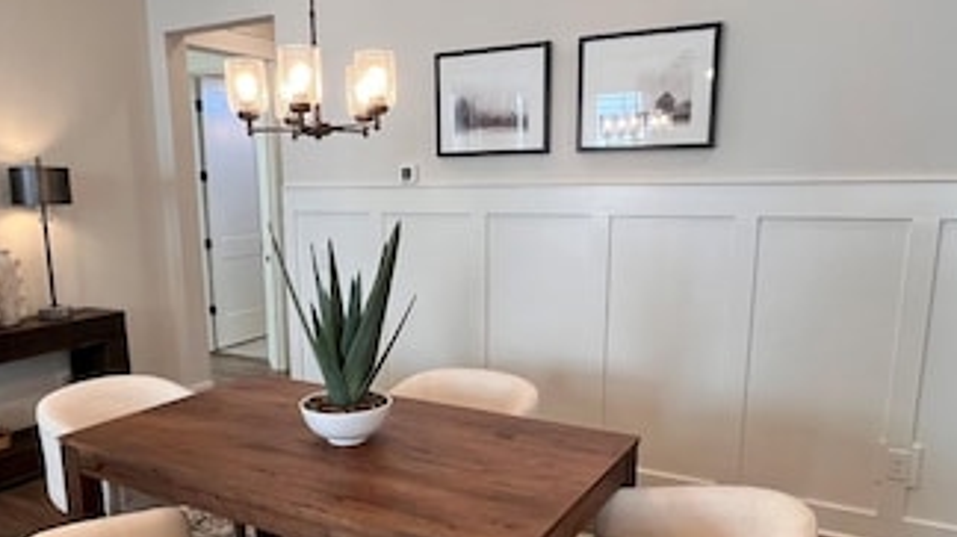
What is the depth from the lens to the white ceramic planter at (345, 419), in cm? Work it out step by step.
Edge pixels: (300, 413), (389, 413)
Real size parallel to the image plane ≈ 23.1 cm
Size in pixels = 389 − 300 = 89 px
Focal length ≈ 780 px
Depth = focal length × real size / size in pixels = 780 × 23.1 / 89 = 202.4 cm
